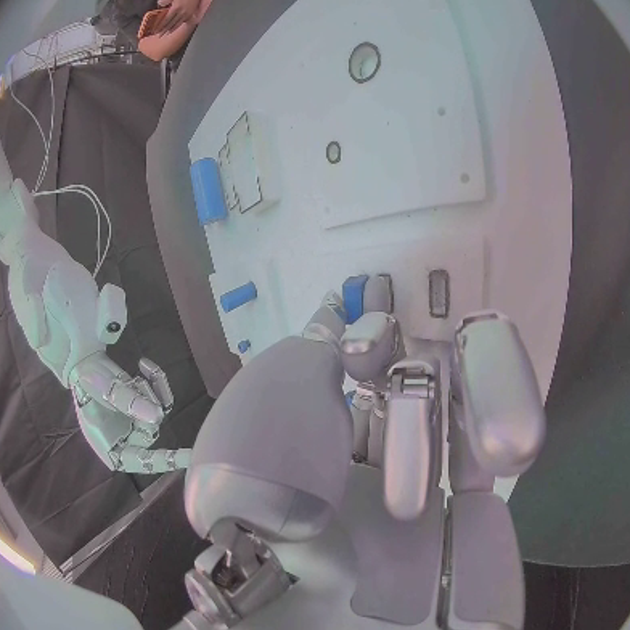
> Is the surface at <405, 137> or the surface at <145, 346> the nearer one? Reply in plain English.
Pretty sure it's the surface at <405, 137>.
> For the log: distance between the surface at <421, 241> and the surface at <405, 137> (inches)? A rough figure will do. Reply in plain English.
About 2 inches apart.
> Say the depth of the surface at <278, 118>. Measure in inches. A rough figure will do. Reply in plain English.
Roughly 6 inches.
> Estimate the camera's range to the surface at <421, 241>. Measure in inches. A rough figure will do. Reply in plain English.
Depth: 5 inches.
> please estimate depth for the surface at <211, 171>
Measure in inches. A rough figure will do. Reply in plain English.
Estimated at 9 inches.
